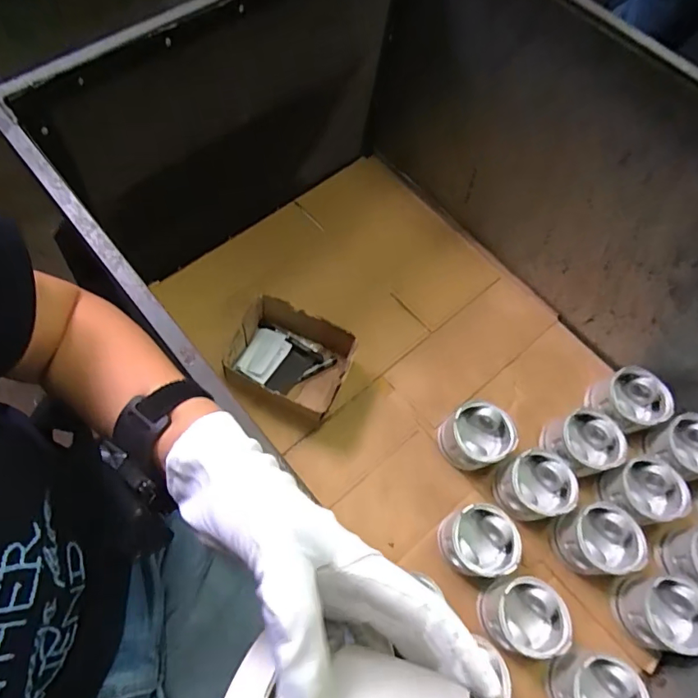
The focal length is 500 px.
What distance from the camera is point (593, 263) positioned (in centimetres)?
93.7

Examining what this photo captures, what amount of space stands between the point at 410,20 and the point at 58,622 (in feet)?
3.292

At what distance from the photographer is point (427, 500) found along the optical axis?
0.873 meters

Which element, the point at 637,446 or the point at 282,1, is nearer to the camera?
the point at 282,1

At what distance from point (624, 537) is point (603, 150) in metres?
0.618

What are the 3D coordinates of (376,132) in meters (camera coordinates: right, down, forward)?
(0.053, -0.471, 1.108)

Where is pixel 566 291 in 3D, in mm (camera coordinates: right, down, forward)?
(409, -108, 1016)

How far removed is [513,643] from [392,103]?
978 mm

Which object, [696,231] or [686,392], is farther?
[686,392]

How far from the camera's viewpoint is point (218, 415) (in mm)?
265

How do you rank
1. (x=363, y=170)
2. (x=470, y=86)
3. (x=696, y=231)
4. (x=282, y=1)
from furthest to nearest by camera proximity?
1. (x=363, y=170)
2. (x=470, y=86)
3. (x=696, y=231)
4. (x=282, y=1)

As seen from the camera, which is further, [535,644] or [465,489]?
[465,489]

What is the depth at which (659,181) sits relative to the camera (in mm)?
781

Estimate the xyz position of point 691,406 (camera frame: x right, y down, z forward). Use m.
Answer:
(0.592, 0.103, 0.949)

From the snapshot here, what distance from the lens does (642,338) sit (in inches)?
37.15

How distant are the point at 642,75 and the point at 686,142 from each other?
0.110m

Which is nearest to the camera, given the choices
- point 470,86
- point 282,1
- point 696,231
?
point 282,1

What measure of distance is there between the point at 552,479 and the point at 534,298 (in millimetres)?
394

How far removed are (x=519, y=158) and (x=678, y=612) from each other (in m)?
0.795

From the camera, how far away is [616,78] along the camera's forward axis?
30.84 inches

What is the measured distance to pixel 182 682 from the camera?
1.272 ft

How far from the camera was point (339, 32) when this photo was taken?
0.840 m

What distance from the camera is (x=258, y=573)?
19.2cm
